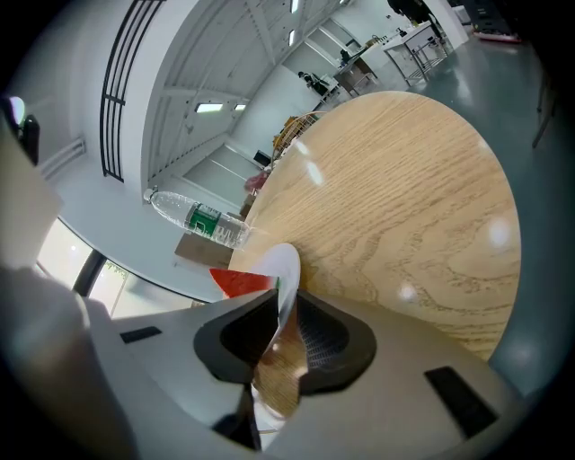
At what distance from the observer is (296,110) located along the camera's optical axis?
4424mm

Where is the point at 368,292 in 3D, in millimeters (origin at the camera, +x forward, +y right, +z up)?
(69, 48, -40)

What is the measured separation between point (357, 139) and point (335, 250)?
13.0 cm

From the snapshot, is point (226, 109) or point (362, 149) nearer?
point (362, 149)

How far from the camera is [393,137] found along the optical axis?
90 mm

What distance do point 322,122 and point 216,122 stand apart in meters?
5.042

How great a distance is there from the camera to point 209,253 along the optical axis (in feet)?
6.685

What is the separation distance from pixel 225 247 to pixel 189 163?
2878mm

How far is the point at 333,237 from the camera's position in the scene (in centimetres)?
11.2

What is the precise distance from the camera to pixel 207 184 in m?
3.337

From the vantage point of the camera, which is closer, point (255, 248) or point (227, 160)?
point (255, 248)

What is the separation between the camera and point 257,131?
15.898 feet

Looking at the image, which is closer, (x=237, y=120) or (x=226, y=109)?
(x=226, y=109)

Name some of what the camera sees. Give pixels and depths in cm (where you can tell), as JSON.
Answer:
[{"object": "plate", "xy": [286, 269]}, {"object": "watermelon", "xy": [241, 282], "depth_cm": 13.1}]

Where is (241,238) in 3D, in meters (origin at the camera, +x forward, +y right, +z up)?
(0.362, -0.128, -0.036)

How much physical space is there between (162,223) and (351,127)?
9.733 ft

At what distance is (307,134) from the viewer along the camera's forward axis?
1.000ft

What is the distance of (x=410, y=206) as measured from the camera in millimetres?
66
